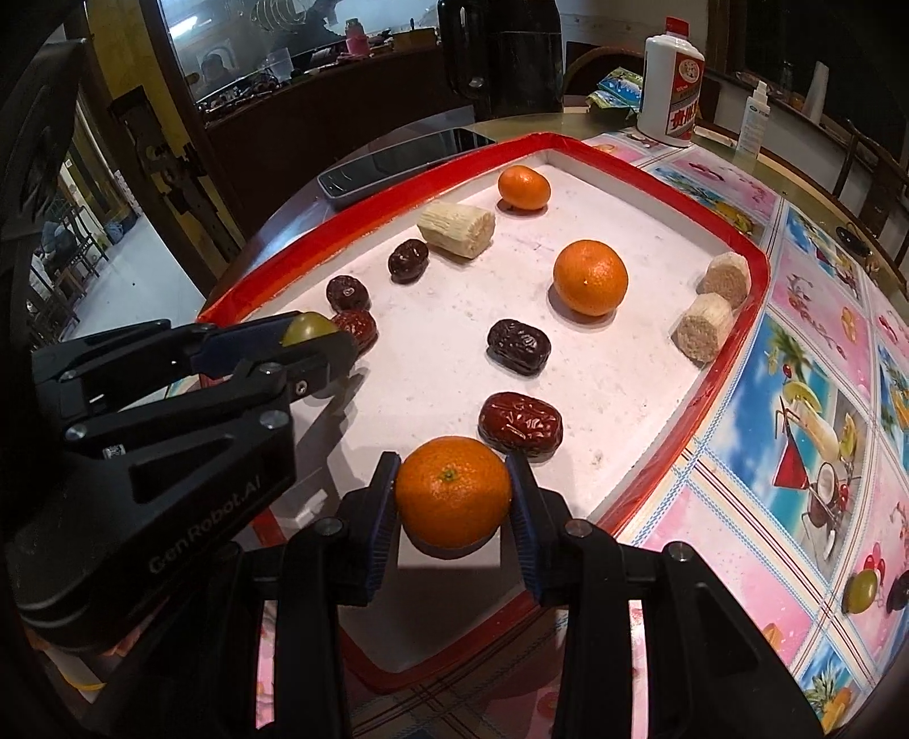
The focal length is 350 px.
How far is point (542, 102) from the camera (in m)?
0.397
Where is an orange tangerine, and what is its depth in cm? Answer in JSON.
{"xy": [453, 490], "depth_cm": 9.2}
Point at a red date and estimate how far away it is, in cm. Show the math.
Pixel: (521, 424)
Endpoints: (479, 413), (562, 439)
Size in pixels = √((562 − 479)² + (439 − 413)²) = 87 px
Real size ≈ 3.2 cm
Depth = focal length × real size ÷ size in pixels = 350 × 3.2 ÷ 87 = 12.9 cm
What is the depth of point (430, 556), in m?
0.116
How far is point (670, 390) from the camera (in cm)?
13.9
